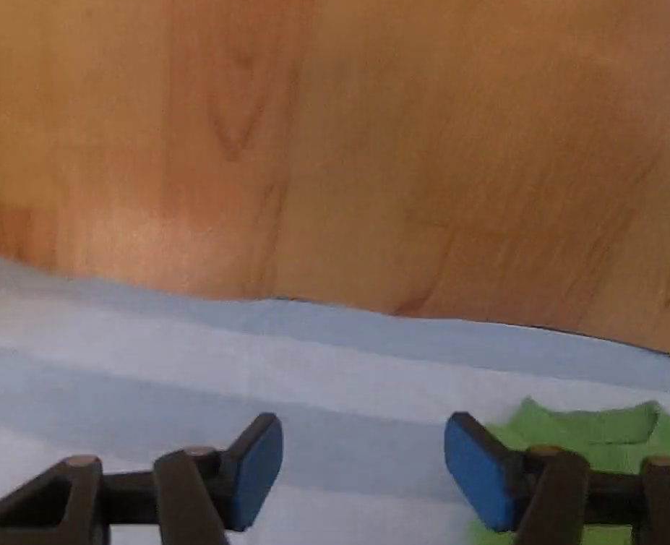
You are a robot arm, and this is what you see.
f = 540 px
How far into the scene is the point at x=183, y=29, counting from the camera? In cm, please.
roughly 29.4 cm
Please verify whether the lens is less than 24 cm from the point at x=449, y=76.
no
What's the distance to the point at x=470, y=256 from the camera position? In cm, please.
roughly 39.4 cm
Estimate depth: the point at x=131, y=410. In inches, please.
roughly 11.7 in
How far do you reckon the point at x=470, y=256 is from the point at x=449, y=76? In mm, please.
roughly 139 mm
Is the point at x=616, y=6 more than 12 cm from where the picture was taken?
yes
